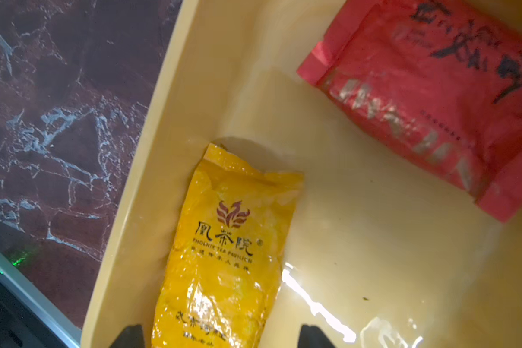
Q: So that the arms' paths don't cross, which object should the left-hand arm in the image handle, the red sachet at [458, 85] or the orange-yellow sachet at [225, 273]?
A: the orange-yellow sachet
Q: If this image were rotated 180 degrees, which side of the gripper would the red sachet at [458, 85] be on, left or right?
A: left
